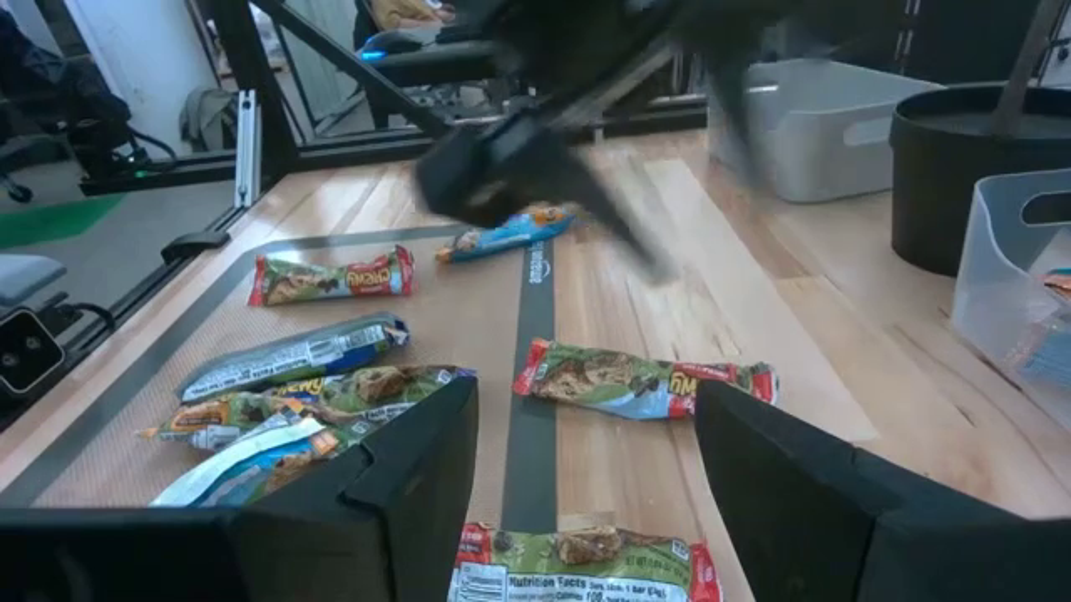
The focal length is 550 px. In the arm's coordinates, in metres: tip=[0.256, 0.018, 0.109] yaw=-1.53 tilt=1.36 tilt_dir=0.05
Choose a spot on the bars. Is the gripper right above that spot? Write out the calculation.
Bars: pixel (606, 378)
Spot straight below the gripper: below the picture
Error right in the picture ≈ 0.020 m
Error up in the picture ≈ 0.141 m
Picture right, in the arm's axes = (cos(yaw), sin(yaw)) = (cos(-1.53), sin(-1.53)) = (0.041, -0.999)
Picture up, in the arm's axes = (-sin(yaw), cos(yaw)) = (0.999, 0.041)
Move = error right × picture right + error up × picture up = 0.020 × (0.041, -0.999) + 0.141 × (0.999, 0.041) = (0.142, -0.014) m
Target = tip + move = (0.256, 0.018) + (0.142, -0.014) = (0.398, 0.004) m
Distance to move = √(0.142² + (-0.014)²) = 0.143 m
Lined up (within 0.02 m)? 0.143 ≥ 0.02, so no
